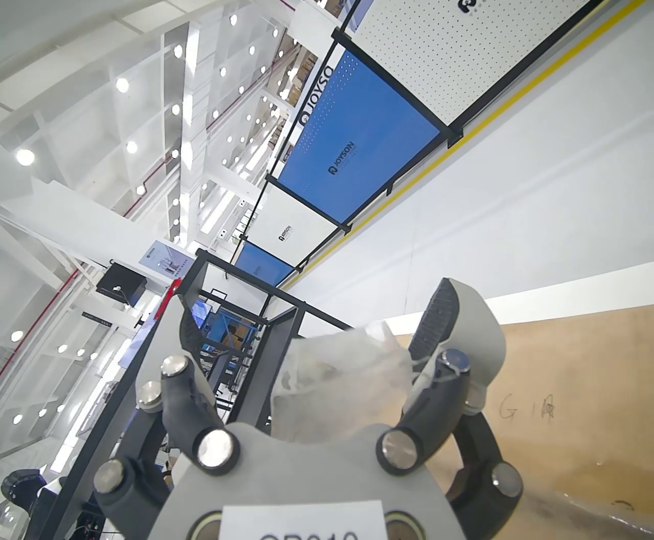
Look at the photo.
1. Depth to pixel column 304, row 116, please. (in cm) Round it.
215
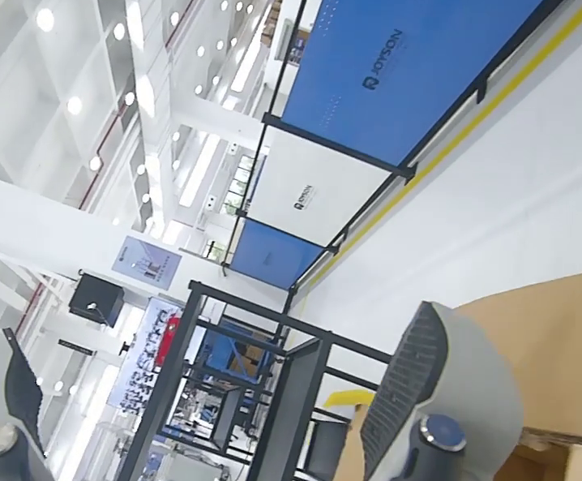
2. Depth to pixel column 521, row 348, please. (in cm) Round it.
33
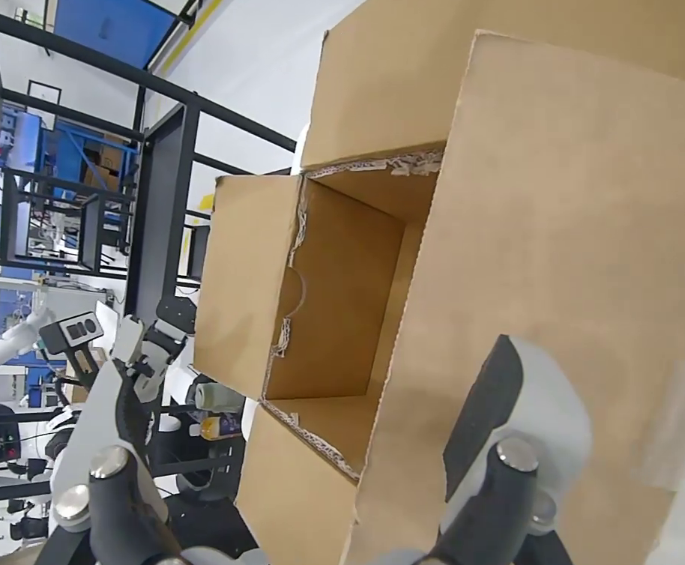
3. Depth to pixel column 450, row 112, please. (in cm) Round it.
22
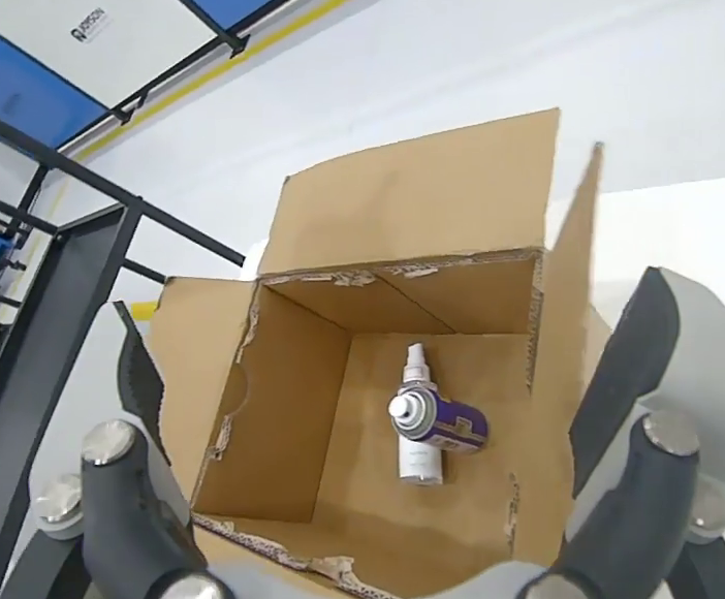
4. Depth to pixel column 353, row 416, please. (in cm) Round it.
57
